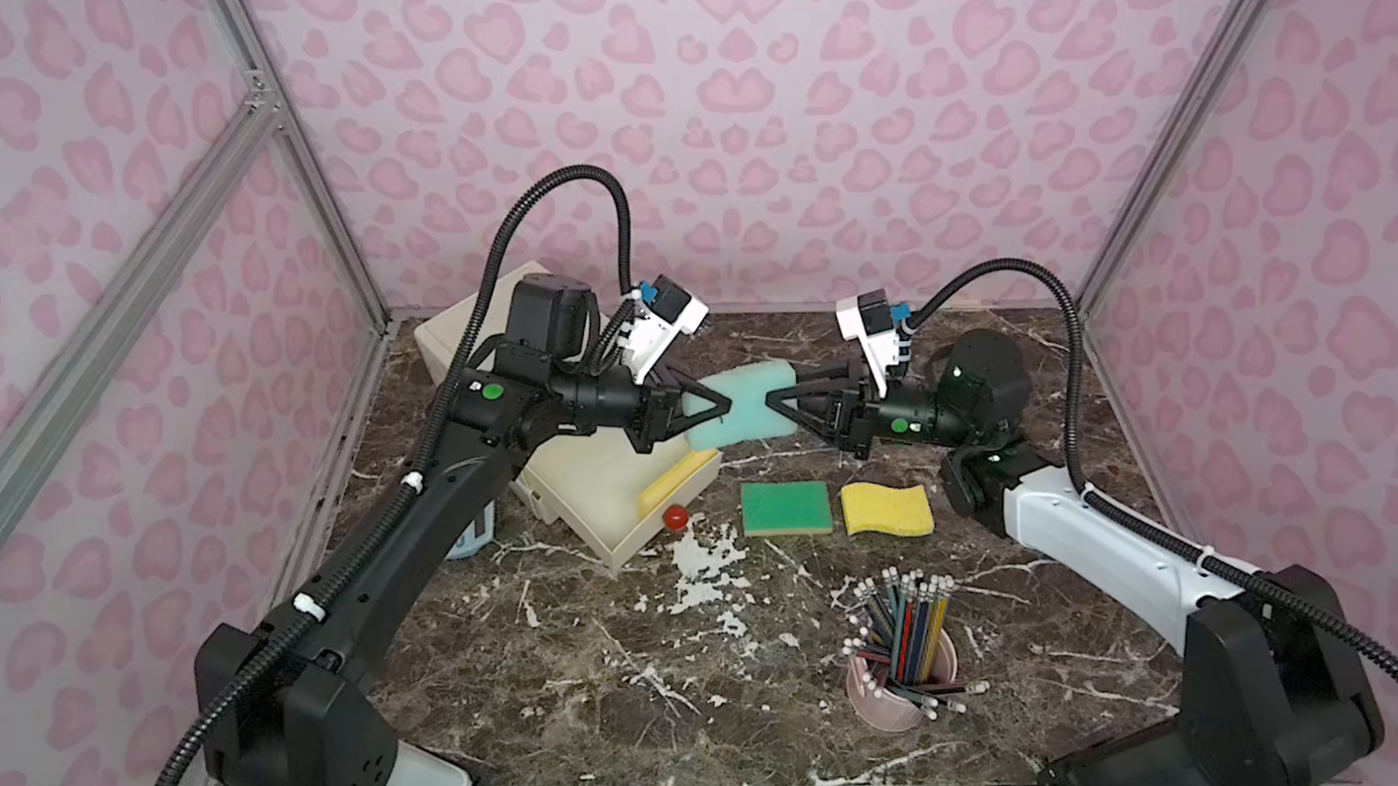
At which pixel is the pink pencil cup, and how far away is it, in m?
(877, 711), 0.825 m
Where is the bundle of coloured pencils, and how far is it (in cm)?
(896, 621), 77.7 cm
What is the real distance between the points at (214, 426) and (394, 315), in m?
0.432
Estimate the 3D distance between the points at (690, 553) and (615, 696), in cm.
19.3
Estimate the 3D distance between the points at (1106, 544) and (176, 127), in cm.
99.0
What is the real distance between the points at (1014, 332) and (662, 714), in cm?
80.6
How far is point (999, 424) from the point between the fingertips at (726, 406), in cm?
24.6
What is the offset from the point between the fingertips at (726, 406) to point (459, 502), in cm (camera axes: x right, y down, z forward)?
-19.1, 5.5, -21.0
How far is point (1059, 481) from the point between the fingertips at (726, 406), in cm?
29.5
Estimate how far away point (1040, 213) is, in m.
1.140
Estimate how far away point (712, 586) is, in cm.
93.2
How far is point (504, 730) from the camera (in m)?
0.824
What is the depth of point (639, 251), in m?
1.190
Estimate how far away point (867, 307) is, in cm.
65.8
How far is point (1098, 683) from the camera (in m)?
0.850
